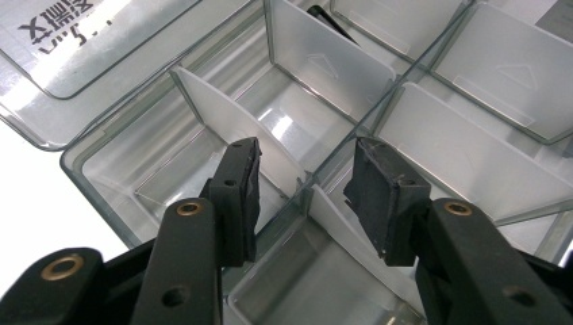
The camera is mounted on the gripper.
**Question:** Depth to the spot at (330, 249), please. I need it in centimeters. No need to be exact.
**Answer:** 12 cm

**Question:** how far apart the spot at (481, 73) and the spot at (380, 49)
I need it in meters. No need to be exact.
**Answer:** 0.05 m

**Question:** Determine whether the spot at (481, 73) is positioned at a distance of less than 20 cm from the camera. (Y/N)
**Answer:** Y

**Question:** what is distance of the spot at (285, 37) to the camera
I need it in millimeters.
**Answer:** 129 mm

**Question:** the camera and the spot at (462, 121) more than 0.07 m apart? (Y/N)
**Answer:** Y

